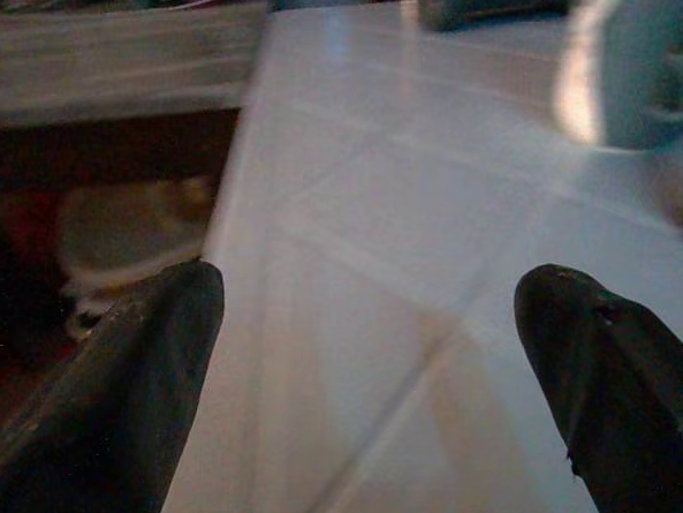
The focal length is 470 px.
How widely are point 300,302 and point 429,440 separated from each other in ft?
0.262

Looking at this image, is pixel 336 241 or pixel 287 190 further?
pixel 287 190

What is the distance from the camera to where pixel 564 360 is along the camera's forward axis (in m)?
0.083

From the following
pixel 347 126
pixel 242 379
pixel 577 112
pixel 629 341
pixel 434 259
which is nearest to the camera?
pixel 629 341

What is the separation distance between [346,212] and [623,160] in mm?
162

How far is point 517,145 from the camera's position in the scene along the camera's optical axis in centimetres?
29.0

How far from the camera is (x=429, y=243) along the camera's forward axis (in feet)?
0.713

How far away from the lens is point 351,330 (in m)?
0.177

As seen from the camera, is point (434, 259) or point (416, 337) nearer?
point (416, 337)

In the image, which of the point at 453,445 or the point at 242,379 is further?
the point at 242,379

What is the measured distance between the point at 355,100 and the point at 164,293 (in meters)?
0.332

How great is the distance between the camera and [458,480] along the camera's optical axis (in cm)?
12.5

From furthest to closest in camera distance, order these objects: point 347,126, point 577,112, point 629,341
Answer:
point 347,126
point 577,112
point 629,341

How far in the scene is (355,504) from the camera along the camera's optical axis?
0.408 feet

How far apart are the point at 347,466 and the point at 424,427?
2.6 centimetres

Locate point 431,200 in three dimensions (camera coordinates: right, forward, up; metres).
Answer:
(0.047, 0.248, 0.030)

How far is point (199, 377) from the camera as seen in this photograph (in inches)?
3.46

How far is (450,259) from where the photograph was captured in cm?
20.6

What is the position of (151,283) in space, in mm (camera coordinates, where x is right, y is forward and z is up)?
(-34, 85, -5)

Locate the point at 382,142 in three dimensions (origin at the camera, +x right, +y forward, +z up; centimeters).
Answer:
(2.7, 31.2, 7.6)

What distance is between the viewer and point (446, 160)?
0.925ft

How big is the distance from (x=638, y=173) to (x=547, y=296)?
20.8 cm

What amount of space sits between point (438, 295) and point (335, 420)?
0.223 feet
